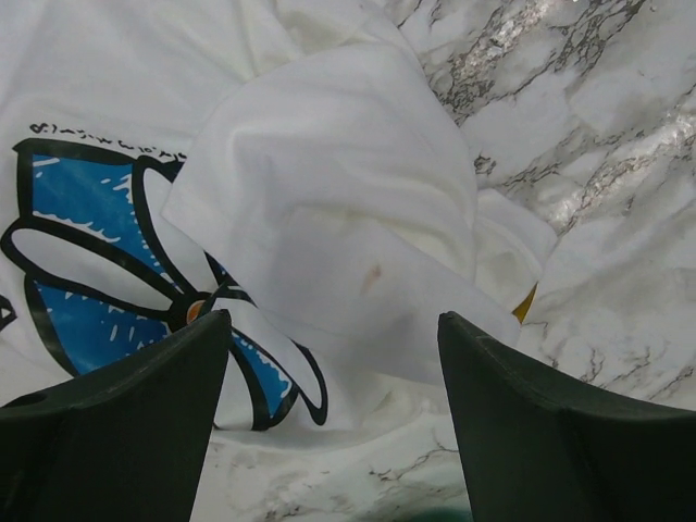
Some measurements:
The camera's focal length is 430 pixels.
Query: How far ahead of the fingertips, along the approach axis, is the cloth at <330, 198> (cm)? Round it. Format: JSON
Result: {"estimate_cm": 5}
